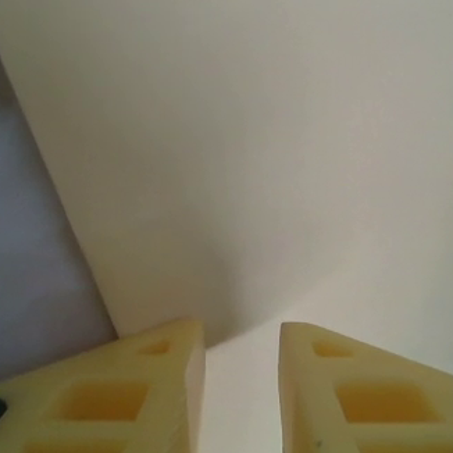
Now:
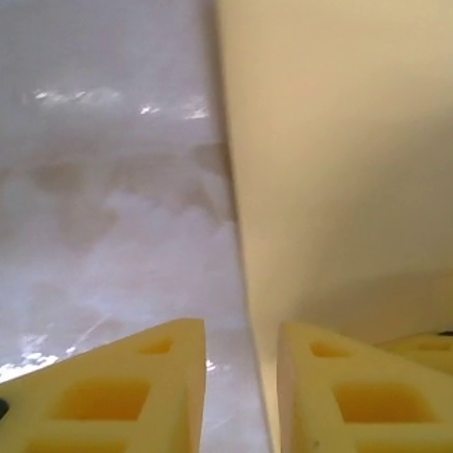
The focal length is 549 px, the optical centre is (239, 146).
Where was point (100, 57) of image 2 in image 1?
out of view
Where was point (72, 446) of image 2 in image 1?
on the gripper
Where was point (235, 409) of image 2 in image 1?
hidden
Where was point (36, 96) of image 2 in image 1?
out of view
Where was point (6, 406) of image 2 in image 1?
on the gripper
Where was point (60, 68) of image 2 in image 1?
out of view
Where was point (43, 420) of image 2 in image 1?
on the gripper
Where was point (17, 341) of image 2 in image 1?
out of view
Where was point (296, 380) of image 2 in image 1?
on the gripper
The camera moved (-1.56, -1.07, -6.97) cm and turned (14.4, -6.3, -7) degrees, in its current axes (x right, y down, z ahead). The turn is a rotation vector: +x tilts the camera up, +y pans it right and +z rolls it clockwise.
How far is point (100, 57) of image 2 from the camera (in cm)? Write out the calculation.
In image 1: out of view, so can't triangulate
Estimated depth ≈ 11.8 cm
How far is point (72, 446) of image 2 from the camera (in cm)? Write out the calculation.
In image 1: it moves with the camera, so can't triangulate
Estimated depth ≈ 5.8 cm
